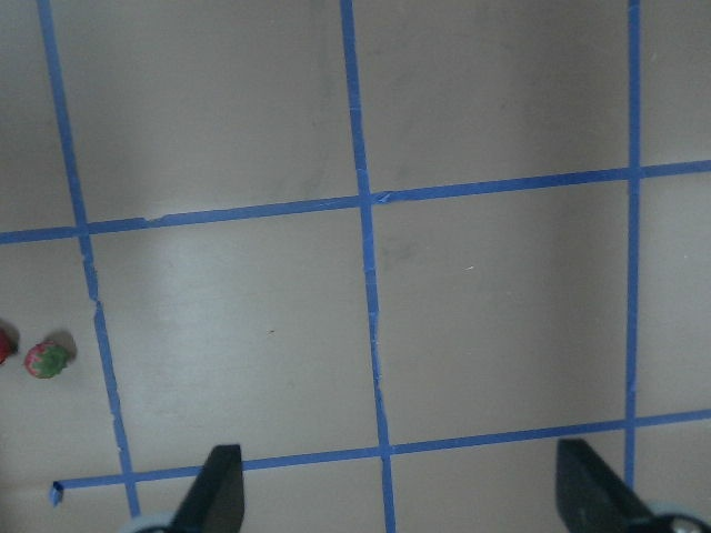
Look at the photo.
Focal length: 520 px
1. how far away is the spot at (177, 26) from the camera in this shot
around 412 millimetres
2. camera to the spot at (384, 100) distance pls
around 429 millimetres
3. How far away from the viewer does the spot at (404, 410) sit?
around 481 millimetres
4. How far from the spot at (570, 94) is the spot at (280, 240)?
around 275 millimetres
